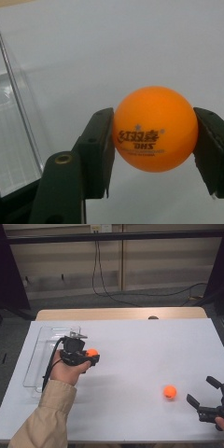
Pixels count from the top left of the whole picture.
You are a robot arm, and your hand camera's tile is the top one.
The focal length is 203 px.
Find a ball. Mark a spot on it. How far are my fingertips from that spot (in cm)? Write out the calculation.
Where the fingertips would meet: at (150, 125), depth ≈ 11.4 cm
Ball: at (153, 128), depth ≈ 6.9 cm
Ahead = object depth - fingertip depth = 6.9 - 11.4 = -4.5 cm
Right of the fingertips ≈ -0.3 cm
Down from the fingertips ≈ -0.2 cm
Straight-line distance = √(ahead² + right² + down²) = √((-4.5)² + (-0.3)² + (-0.2)²) = 4.5 cm
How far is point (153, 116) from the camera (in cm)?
7.1
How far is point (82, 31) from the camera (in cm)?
27.4
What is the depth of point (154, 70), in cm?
26.1
